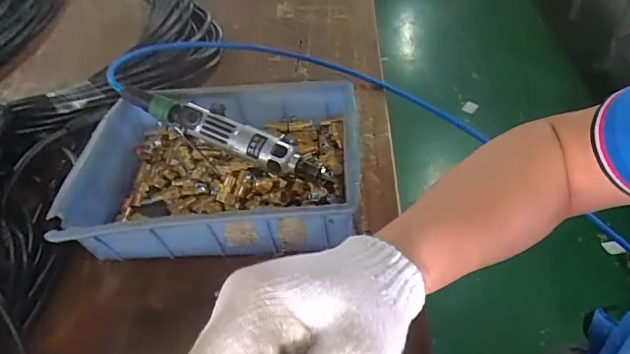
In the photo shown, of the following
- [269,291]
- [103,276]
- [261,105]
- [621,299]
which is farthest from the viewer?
[621,299]

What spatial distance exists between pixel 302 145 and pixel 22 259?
31.2 centimetres

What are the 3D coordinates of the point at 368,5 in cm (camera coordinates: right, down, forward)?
(9.5, -30.5, 72.7)

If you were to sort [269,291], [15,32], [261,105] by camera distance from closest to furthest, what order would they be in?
[269,291] → [261,105] → [15,32]

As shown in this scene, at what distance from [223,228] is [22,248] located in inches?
8.59

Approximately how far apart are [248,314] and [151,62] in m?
0.593

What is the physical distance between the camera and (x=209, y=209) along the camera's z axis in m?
0.479

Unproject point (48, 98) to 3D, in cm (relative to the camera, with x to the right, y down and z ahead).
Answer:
(-37.2, -11.1, 61.7)

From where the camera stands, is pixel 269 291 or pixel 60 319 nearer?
pixel 269 291

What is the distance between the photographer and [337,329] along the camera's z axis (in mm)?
184

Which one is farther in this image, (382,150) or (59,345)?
(382,150)

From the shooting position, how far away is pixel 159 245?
44.6cm

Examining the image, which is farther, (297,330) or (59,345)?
(59,345)

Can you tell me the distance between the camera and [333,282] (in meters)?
0.195

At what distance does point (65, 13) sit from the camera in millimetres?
926

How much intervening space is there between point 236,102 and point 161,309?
250 mm

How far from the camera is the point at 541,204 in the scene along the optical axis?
1.104 ft

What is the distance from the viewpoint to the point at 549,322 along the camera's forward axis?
45.51 inches

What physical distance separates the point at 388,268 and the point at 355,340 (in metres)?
0.052

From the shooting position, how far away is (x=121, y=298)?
1.447 ft

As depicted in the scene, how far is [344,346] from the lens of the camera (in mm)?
179

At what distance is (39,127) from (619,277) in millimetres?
1388

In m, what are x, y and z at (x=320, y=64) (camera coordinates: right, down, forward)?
(0.010, -0.181, 0.669)
